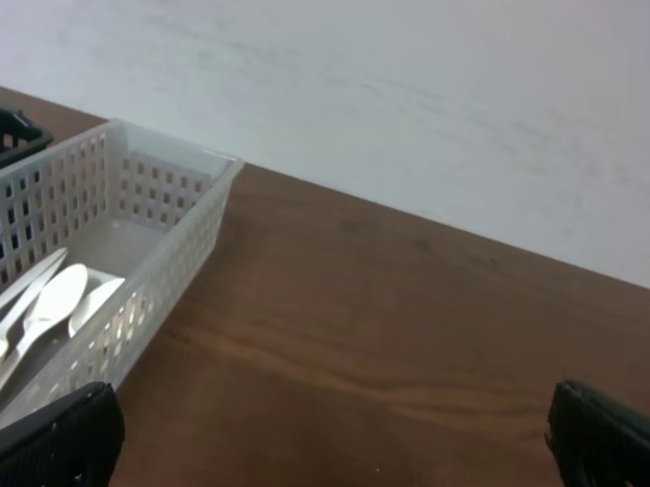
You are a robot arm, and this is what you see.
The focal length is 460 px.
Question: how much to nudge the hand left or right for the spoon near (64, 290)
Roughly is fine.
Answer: 0.18 m to the left

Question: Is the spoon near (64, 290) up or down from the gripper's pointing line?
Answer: down

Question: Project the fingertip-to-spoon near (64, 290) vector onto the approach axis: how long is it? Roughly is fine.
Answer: 0.20 m

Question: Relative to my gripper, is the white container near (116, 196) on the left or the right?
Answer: left

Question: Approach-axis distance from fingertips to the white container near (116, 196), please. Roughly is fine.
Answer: 0.32 m

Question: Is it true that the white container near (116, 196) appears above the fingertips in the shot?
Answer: yes

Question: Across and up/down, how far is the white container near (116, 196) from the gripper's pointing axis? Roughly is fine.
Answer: 0.19 m to the left, 0.06 m down

